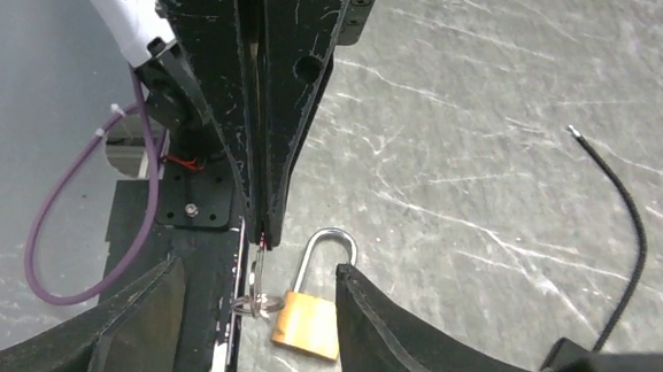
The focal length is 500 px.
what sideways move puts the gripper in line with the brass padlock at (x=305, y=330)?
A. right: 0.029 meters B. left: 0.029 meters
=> A
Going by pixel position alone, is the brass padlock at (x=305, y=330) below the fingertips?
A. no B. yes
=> B
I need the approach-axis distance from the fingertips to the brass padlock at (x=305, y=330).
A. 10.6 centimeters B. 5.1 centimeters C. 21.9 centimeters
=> A
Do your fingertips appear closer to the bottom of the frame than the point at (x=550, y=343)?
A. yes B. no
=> B
